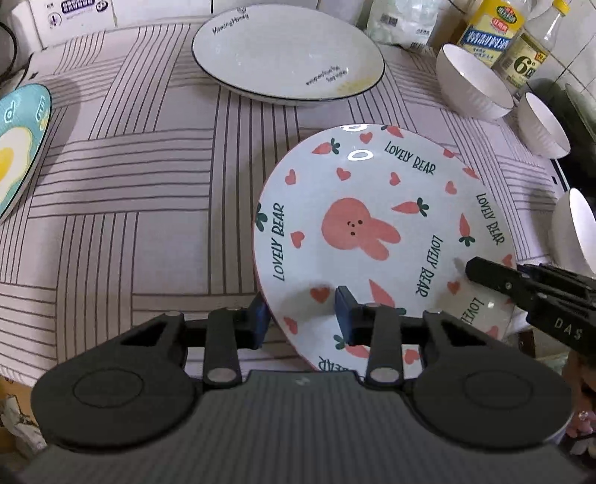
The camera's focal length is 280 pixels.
Work out how far the spot at [389, 118] is from the camera's viewpoint. Roughly is fine.
Answer:
The scene depth at the spot at [389, 118] is 25 cm.
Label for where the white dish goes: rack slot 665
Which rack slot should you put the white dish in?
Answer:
The white dish should go in rack slot 665.
does the camera sit more than 10 cm from the white packet at [402, 22]
Yes or no?
Answer:
Yes
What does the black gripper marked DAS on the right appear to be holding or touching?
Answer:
The edge of the rabbit-patterned plate
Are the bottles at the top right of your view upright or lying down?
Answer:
Upright
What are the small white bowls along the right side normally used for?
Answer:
Holding food or soup
